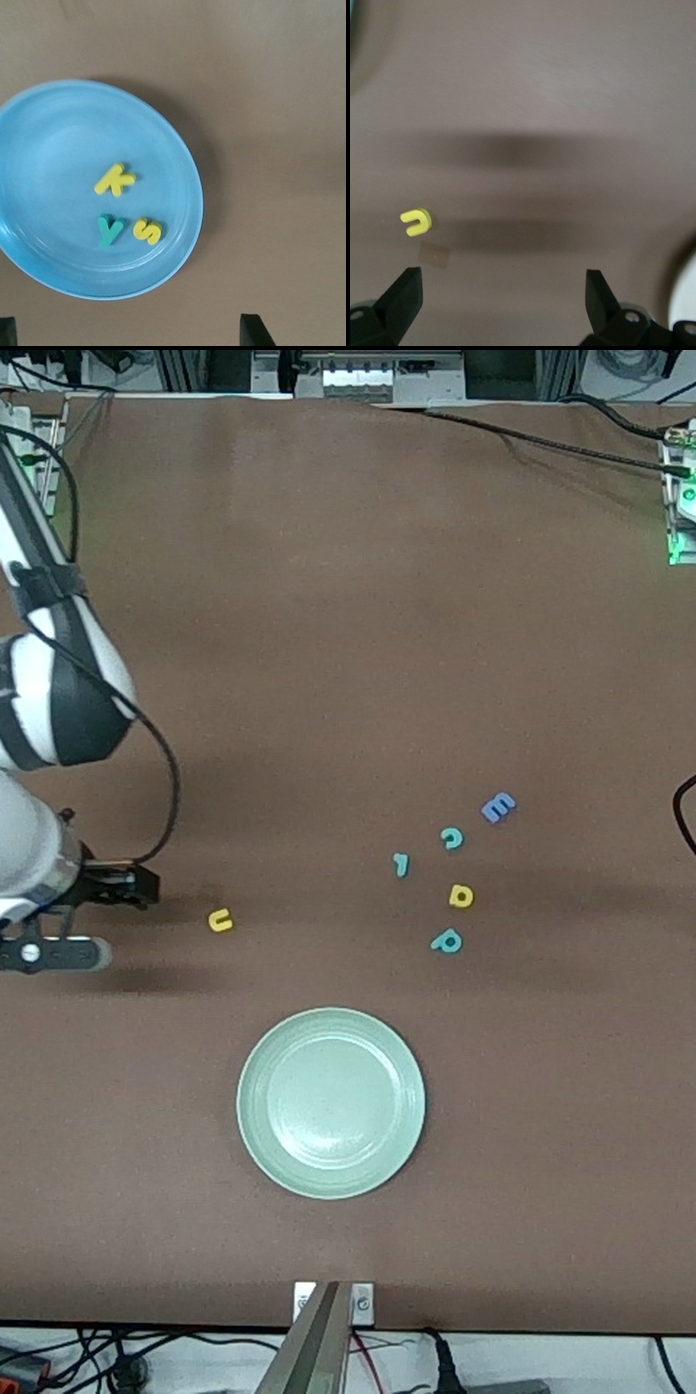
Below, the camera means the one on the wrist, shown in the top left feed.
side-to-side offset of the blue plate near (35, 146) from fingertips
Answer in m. 0.091 m left
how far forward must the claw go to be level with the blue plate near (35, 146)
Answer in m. 0.166 m
